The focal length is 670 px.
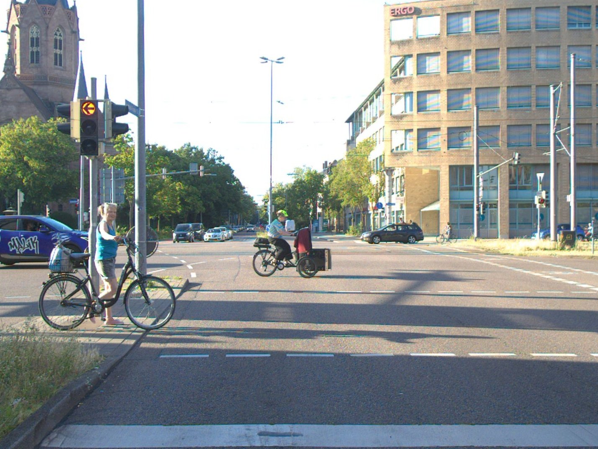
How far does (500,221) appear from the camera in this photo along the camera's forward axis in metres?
64.6

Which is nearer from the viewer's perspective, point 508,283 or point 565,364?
point 565,364

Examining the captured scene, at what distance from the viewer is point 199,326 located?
374 inches

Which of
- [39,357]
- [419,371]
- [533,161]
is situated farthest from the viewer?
[533,161]

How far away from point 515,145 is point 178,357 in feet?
202

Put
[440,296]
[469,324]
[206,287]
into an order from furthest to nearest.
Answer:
[206,287], [440,296], [469,324]

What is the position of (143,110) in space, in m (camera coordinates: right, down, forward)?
(-3.29, -2.30, 14.23)

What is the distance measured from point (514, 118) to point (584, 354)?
60.2 metres

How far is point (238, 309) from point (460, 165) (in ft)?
190

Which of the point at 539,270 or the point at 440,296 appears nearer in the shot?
the point at 440,296

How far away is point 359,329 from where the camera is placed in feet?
30.4

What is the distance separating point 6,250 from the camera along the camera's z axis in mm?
21202

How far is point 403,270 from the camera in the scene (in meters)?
18.5

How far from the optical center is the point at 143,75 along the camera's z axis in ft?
46.6

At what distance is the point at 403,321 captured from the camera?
9.82 meters

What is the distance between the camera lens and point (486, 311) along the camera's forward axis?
1112 cm

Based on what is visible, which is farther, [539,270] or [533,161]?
[533,161]

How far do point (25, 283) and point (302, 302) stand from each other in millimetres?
8372

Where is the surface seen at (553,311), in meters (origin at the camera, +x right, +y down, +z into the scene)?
(4.16, 1.36, 11.11)

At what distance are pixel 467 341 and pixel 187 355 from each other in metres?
3.48

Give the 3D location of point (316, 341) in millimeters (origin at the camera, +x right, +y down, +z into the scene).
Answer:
(223, 1382, 8402)

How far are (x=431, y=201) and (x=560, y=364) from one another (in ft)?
234

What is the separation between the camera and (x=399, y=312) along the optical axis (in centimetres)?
1087
